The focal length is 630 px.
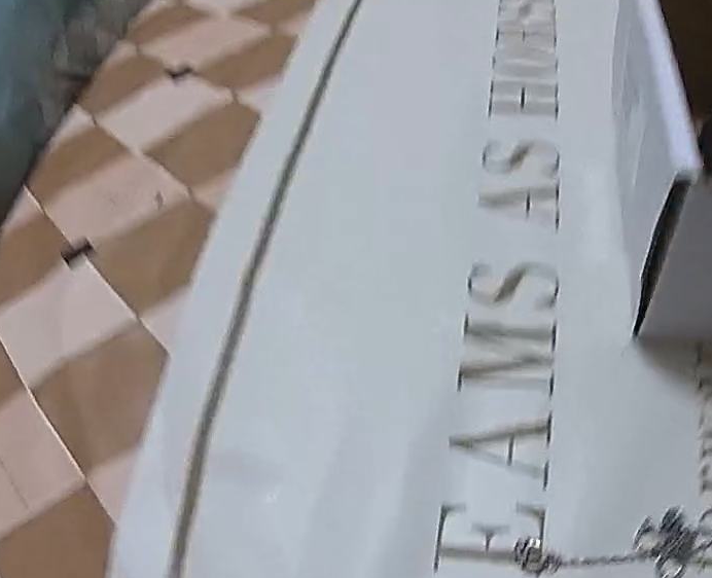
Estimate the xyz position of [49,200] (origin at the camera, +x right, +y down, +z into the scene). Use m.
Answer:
(-0.144, -0.048, 0.273)

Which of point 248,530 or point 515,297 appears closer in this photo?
point 248,530

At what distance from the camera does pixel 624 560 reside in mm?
139

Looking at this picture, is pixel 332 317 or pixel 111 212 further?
pixel 111 212

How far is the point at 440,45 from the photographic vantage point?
0.28 m

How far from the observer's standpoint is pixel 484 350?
7.18 inches

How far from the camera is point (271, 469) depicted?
0.17 meters

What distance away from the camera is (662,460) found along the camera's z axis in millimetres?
152

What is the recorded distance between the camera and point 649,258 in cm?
14.8

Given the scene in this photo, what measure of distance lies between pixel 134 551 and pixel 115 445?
0.120 feet

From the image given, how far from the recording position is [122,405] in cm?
19.7

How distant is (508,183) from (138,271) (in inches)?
5.48

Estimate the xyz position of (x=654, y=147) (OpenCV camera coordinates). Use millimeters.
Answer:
(73, -38, 143)

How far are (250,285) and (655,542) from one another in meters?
0.15

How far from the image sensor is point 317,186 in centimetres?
23.6

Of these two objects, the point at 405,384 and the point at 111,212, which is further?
the point at 111,212

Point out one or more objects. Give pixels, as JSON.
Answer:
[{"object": "thin silver necklace", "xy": [663, 538]}]

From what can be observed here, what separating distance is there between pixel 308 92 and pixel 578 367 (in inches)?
6.79
